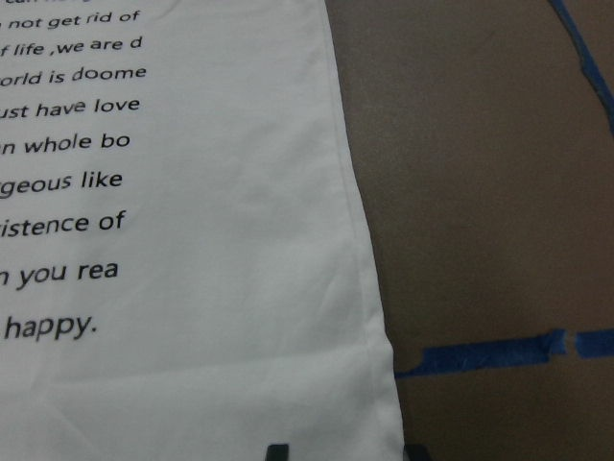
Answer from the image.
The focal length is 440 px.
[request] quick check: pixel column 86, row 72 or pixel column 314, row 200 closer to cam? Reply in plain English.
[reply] Pixel column 314, row 200 is the nearer one.
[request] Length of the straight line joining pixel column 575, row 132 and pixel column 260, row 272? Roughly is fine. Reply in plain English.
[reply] About 17 centimeters.
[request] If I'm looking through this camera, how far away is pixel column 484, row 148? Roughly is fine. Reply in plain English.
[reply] 21 centimeters.
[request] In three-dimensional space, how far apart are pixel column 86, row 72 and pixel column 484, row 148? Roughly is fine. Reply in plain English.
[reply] That's roughly 21 centimeters.
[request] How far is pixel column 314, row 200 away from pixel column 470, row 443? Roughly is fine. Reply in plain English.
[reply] roughly 11 centimeters
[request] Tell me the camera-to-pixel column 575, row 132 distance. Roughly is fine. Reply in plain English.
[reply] 22 centimeters from the camera.
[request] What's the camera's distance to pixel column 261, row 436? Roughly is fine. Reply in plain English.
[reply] Somewhere near 16 centimeters.
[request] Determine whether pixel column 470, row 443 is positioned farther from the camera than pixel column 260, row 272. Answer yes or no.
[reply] no
